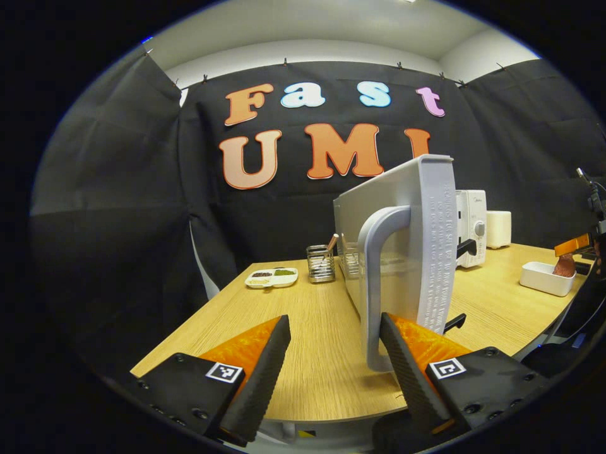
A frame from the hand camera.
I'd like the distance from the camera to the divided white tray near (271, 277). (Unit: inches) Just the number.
23.5
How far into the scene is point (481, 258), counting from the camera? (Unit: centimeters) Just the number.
40.3
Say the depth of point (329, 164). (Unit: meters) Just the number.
0.902
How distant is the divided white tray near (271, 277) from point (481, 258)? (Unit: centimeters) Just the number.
64.1
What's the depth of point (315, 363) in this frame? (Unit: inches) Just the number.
8.3
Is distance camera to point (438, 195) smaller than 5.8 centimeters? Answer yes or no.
no
